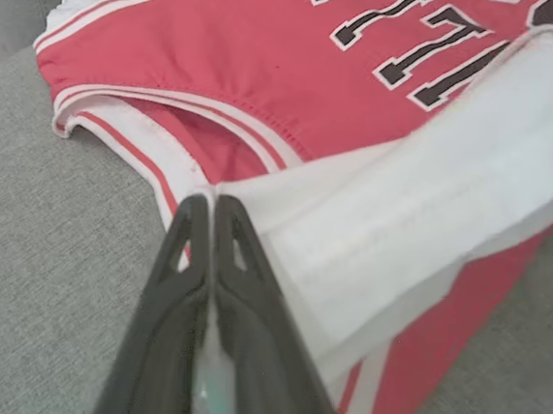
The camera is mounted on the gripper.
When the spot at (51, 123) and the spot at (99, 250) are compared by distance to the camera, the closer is the spot at (99, 250).
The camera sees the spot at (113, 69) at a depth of 9 inches.
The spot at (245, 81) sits 8 inches from the camera.
